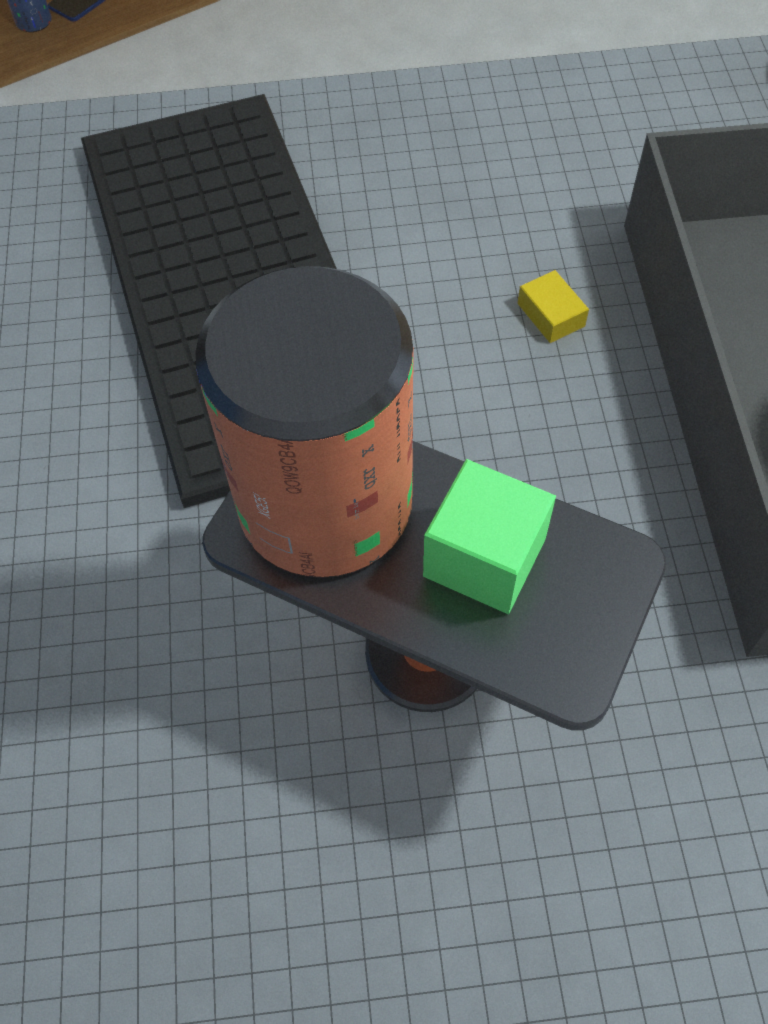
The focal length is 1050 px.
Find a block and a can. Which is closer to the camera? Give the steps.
Block: at (552, 306), depth: about 63.1 cm
Can: at (312, 416), depth: about 34.0 cm
Compare the depths: 34.0 < 63.1
Answer: can
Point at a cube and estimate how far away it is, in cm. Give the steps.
Pixel: (487, 535)
Edge pixels: (460, 592), (511, 477)
Apparent span = sqrt((511 - 460)^2 + (592 - 477)^2) = 126 px
Physical span: about 5.1 cm
Distance from the camera = focal length * physical span / apparent span = 1050 * 5.1 / 126 = 42.5 cm
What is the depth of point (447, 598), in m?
0.428
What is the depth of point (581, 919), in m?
0.478
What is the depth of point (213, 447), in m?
0.587
